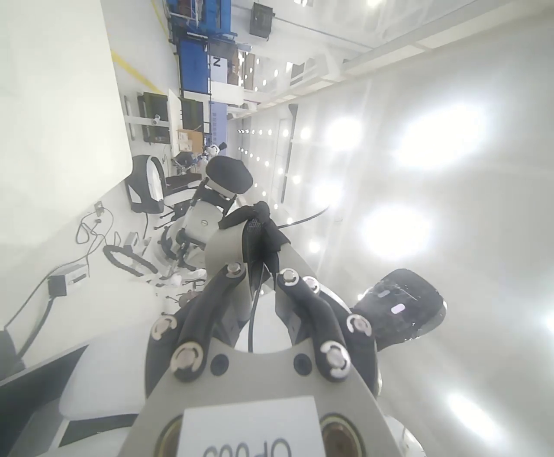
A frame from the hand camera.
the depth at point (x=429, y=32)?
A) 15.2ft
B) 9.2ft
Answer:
B
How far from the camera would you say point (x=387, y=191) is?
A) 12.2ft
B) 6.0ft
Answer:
A
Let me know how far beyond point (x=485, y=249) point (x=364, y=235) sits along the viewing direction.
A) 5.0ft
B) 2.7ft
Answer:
A
